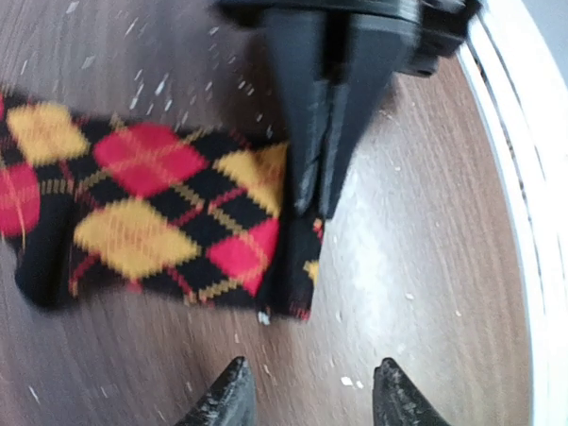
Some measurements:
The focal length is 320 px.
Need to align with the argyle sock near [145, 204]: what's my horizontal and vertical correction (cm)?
7.2 centimeters to the left, 3.7 centimeters up.
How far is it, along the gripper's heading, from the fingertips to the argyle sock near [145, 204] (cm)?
About 5.0 centimeters.
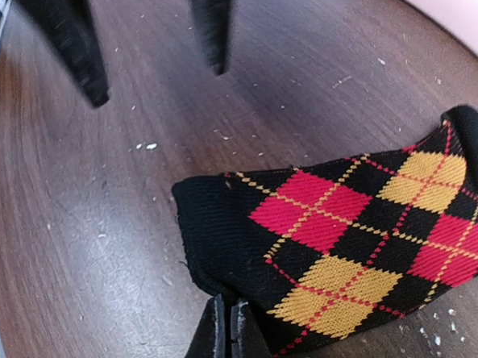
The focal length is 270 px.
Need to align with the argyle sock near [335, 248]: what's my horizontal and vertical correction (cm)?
4.3 centimeters to the right, 1.5 centimeters up.
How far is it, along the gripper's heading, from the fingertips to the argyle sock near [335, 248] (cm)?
About 1.6 centimeters.
